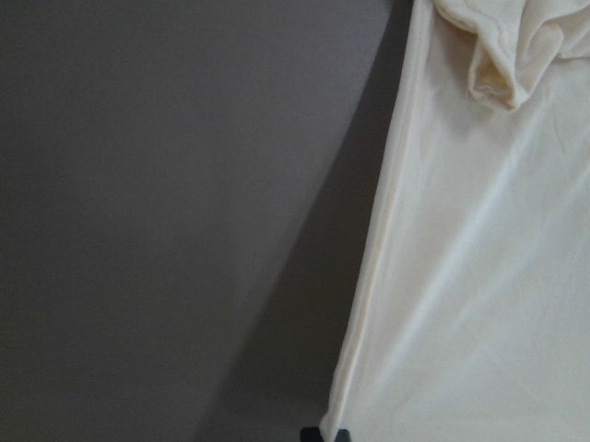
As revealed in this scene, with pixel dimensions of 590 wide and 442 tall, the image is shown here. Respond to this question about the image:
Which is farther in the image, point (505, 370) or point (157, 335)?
point (505, 370)

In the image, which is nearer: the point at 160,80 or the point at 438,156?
the point at 160,80

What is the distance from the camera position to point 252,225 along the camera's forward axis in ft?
0.61

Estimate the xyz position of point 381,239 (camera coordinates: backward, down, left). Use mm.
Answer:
(-207, 8, -41)

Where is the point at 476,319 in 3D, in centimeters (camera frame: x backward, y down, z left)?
(-22.8, 5.1, -9.6)

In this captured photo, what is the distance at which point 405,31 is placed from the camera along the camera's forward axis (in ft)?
0.71

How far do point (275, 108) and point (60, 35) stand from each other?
0.09 metres

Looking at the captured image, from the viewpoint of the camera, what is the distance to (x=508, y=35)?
22.7cm

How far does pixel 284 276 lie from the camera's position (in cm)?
18.9

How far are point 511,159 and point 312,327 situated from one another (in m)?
0.15

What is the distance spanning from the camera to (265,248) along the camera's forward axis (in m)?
0.19

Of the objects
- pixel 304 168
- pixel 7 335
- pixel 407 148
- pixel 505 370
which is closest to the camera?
pixel 7 335

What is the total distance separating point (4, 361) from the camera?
0.15 m

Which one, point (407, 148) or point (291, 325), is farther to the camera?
point (407, 148)

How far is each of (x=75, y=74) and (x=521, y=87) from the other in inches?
8.66

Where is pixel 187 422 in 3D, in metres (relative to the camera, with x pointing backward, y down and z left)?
(-0.173, 0.080, 0.043)

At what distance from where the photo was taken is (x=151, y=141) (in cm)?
17.1

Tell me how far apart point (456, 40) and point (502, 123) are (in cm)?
5.2

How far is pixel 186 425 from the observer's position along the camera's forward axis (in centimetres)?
17.3

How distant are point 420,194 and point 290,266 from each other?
7.9cm

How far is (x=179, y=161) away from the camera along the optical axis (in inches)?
6.87

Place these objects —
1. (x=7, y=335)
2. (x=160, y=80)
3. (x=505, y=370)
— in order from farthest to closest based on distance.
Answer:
(x=505, y=370) → (x=160, y=80) → (x=7, y=335)

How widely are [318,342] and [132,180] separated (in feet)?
0.35
